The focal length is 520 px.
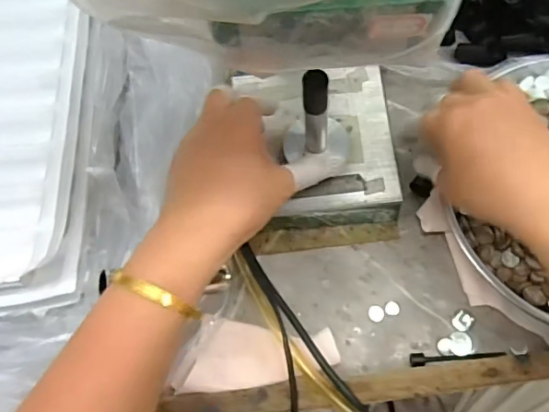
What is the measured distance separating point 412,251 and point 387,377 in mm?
101

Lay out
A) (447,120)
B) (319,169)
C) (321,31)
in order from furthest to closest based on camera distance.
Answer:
(319,169) > (447,120) > (321,31)

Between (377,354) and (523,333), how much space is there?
0.111m

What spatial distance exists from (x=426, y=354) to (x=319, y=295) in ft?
0.297

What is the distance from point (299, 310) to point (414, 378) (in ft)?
0.315

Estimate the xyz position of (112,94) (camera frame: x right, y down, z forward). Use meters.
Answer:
(-0.122, -0.085, 0.399)

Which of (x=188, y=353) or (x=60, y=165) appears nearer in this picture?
(x=60, y=165)

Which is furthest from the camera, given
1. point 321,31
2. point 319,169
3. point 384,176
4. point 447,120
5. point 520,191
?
point 384,176

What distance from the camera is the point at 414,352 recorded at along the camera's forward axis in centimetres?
39.0

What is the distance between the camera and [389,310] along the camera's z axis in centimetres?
40.1

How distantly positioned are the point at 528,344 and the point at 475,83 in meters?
0.200

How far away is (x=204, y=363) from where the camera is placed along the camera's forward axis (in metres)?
0.393

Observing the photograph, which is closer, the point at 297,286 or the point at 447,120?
the point at 447,120

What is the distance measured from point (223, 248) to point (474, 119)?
6.50 inches

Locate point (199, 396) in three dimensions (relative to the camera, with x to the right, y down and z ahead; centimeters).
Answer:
(-5.0, 12.9, 37.4)

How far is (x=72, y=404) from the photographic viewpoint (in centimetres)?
27.9

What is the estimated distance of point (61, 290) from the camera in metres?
0.365

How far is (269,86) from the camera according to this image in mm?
424

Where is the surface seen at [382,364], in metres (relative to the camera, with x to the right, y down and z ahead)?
(0.081, 0.117, 0.394)

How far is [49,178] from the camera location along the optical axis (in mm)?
352

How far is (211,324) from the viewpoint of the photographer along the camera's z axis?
0.400 metres

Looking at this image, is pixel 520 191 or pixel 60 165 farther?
pixel 60 165

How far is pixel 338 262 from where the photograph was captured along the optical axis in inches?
16.41
